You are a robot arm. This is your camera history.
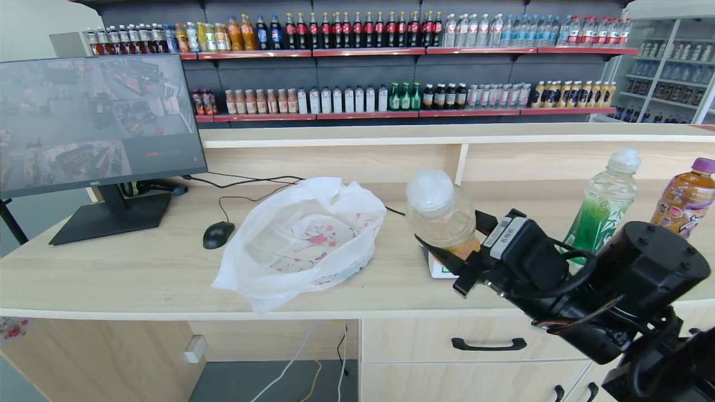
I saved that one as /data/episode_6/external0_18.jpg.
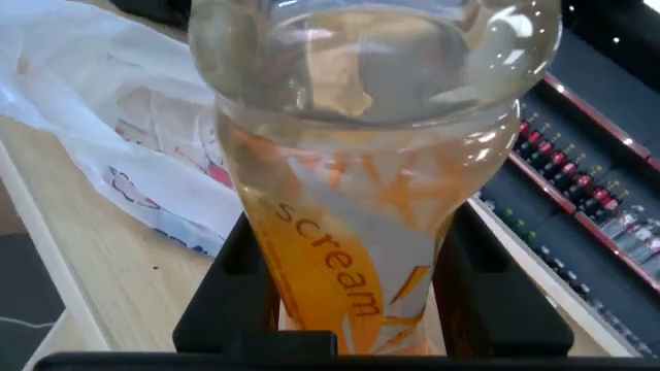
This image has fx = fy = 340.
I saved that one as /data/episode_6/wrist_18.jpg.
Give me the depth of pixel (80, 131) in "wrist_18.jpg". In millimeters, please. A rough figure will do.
241 mm
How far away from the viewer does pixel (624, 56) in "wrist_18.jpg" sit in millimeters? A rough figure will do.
1606 mm
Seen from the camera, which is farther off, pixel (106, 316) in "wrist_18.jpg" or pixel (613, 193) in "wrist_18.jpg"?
pixel (613, 193) in "wrist_18.jpg"
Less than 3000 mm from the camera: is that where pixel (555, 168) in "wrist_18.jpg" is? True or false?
true
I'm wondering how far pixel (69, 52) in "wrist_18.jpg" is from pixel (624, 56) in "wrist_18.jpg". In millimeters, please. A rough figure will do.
2148 mm
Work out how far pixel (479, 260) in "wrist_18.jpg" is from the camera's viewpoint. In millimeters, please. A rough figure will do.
85 mm
